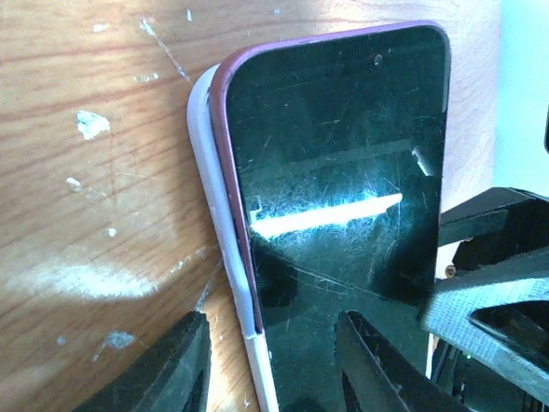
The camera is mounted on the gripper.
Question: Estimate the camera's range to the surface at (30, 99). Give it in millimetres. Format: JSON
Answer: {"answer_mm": 60}

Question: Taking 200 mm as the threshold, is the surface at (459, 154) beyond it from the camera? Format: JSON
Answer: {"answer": true}

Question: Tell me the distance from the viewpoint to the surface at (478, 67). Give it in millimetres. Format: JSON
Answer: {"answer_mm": 368}

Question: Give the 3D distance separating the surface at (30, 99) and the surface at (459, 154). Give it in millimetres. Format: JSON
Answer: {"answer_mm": 352}

